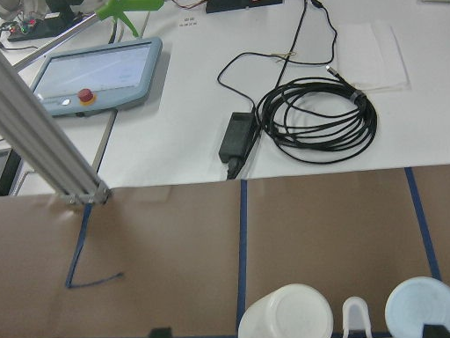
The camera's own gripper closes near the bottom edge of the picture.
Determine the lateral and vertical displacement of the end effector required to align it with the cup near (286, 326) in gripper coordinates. 5 millimeters right, 71 millimeters down
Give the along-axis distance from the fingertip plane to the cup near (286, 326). approx. 159 millimeters
